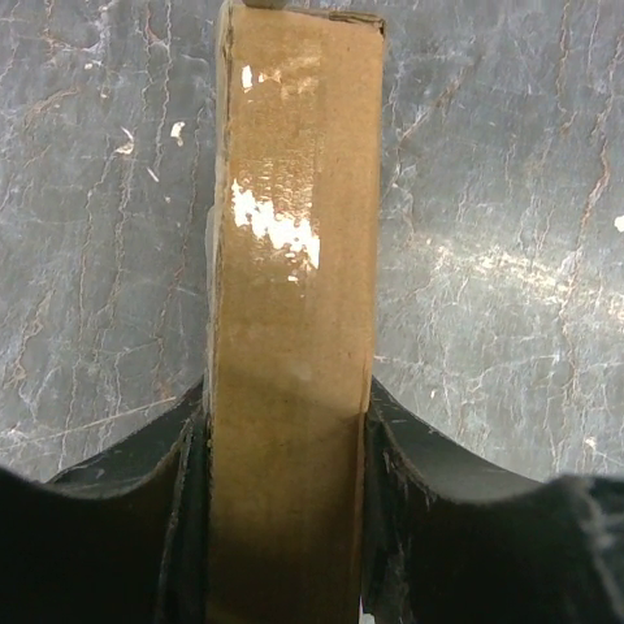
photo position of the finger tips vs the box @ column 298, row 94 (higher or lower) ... lower
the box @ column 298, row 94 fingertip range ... 3.1 inches
